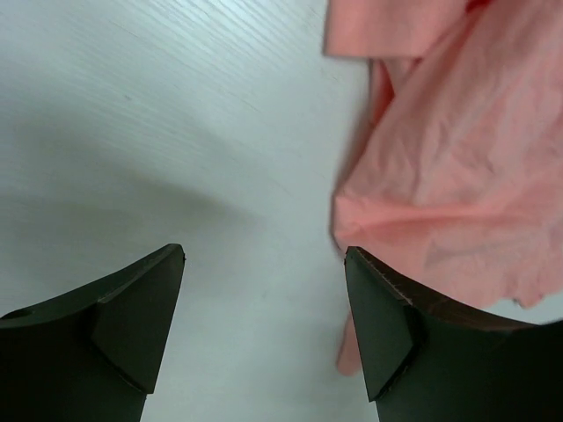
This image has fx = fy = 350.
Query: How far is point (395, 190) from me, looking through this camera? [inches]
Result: About 10.3 in
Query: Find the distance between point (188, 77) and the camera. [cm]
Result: About 18.3 cm
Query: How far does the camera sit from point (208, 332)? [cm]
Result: About 26.9 cm
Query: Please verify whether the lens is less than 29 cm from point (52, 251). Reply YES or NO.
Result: YES
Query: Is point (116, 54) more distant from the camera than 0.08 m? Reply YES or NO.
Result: YES
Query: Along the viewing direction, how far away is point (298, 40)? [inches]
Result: About 7.9 in
